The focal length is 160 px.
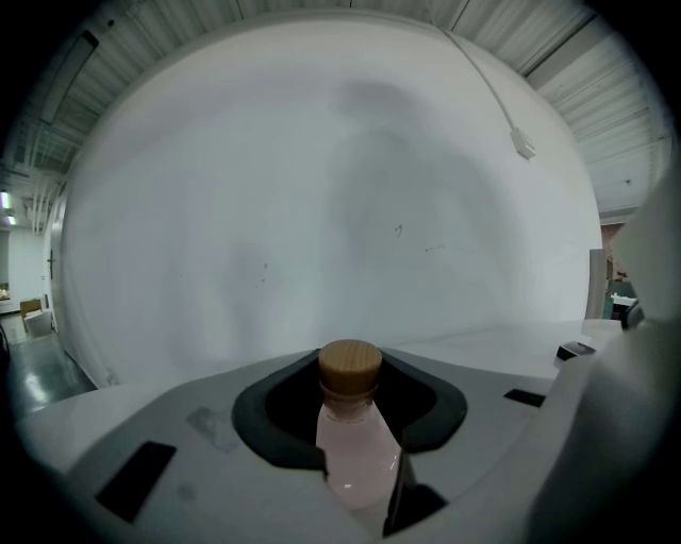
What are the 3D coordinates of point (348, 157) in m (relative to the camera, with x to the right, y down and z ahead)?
(0.010, -0.212, 0.264)

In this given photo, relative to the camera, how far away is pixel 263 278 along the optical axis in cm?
26.3

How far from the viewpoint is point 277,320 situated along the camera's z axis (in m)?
0.267

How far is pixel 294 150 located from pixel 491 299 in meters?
0.529

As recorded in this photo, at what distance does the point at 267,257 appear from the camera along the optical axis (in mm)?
262

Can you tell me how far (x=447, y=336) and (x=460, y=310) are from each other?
60 mm

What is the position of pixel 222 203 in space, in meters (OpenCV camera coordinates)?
(-0.230, -0.130, 0.252)

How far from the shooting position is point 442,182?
27.6cm

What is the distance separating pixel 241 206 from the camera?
255mm

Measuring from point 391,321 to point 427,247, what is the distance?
0.506 feet

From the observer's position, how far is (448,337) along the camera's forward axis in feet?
0.914

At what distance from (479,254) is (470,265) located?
1.41 inches

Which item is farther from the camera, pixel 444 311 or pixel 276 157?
pixel 444 311

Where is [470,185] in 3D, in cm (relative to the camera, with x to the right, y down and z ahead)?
(28.7, -19.4, 28.0)

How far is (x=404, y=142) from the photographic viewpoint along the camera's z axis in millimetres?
268

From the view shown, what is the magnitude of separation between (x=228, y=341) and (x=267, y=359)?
88mm

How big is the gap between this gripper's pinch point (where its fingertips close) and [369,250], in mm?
190

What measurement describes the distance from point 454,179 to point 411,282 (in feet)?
0.815

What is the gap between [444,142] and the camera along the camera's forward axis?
27.2 cm

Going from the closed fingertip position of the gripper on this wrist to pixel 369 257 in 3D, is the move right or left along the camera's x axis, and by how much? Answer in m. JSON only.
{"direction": "right", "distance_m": 0.038}

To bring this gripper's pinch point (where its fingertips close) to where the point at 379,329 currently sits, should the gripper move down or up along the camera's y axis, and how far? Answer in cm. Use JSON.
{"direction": "down", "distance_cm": 5.4}

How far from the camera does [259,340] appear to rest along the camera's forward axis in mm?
266

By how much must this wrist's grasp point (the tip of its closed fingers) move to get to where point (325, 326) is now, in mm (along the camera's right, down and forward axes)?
(-40, 45, 162)
